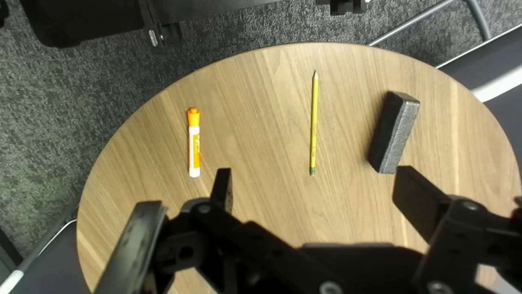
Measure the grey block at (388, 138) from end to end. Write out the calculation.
Actual size ≈ 13.2 cm
Edges: (377, 171), (405, 94)
Apparent size = √((405 - 377)² + (171 - 94)²) = 82 px
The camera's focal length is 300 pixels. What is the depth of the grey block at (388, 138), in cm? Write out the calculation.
Distance from the camera = focal length × actual size / apparent size = 300 × 13.2 / 82 = 48.3 cm
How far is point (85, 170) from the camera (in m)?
1.318
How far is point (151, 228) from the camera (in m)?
0.102
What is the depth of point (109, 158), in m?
0.516
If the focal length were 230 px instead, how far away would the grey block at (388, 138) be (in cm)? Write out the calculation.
Distance from the camera = focal length × actual size / apparent size = 230 × 13.2 / 82 = 37.0 cm
